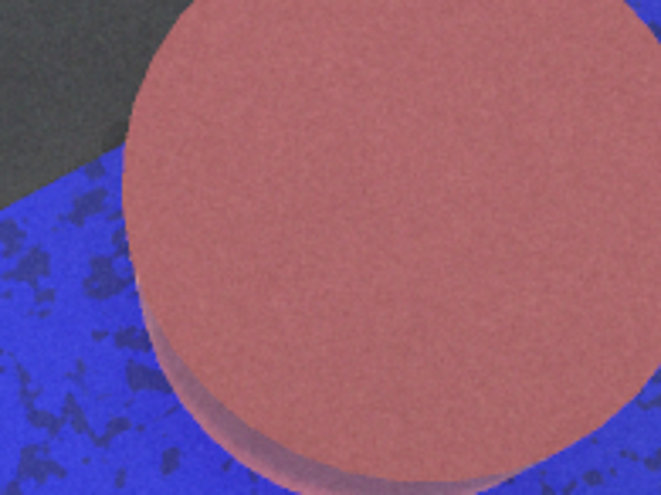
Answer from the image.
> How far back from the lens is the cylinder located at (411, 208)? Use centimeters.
13.2 centimeters.
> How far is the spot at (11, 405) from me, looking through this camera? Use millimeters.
Estimated at 154 millimeters.
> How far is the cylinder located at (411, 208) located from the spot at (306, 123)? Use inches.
About 0.5 inches apart.
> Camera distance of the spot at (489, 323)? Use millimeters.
About 130 millimeters.
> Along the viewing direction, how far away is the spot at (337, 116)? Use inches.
Around 5.3 inches.
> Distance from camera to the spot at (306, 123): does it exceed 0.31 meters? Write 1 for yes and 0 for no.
0
